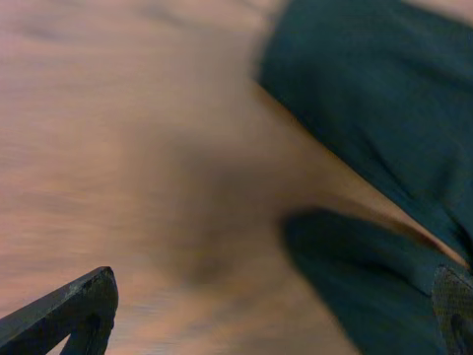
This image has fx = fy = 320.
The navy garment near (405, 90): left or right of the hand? right
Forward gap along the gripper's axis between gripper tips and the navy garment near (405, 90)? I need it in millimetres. 184 millimetres
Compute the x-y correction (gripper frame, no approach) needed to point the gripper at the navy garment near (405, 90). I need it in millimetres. 103 millimetres to the right, 29 millimetres up
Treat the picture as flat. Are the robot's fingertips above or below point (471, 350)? above
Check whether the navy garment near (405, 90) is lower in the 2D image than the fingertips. no
